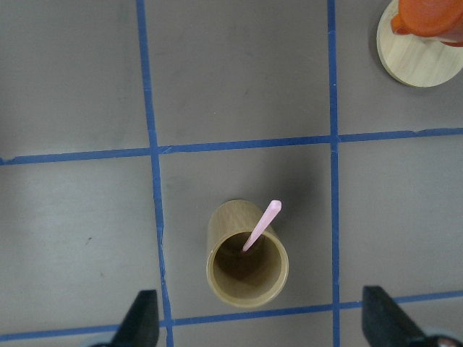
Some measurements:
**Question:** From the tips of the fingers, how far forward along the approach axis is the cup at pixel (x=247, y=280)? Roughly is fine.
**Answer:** 8in

